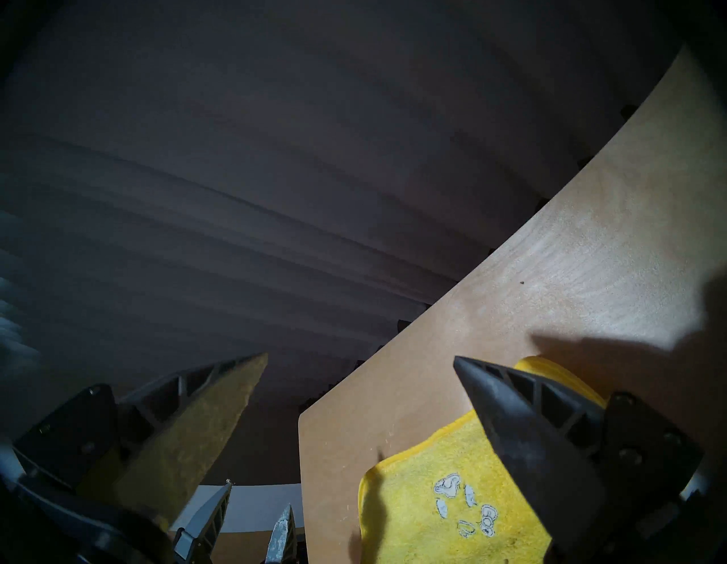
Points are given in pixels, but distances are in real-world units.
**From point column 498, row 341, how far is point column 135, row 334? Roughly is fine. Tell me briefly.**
I'd say 1517 mm.

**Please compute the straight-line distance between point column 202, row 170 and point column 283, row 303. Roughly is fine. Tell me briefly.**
Approximately 606 mm.

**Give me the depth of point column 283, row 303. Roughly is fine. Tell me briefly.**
About 1146 mm.

